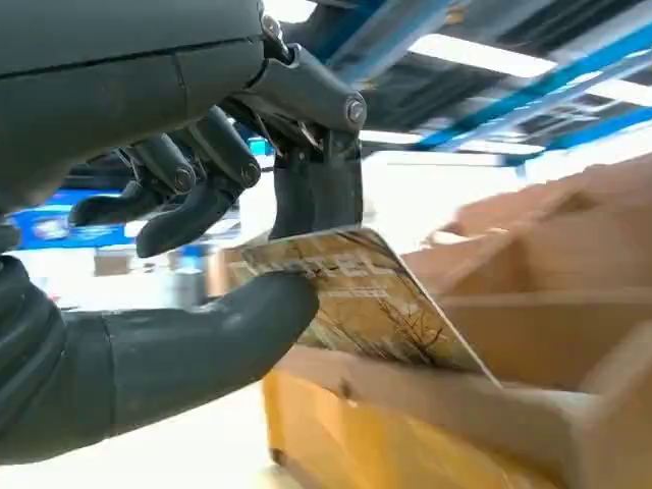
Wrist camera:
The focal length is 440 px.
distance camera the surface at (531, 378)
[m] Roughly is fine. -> 0.12 meters
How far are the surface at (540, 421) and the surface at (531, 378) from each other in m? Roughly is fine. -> 0.05 meters
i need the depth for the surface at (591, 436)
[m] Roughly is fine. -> 0.07 meters
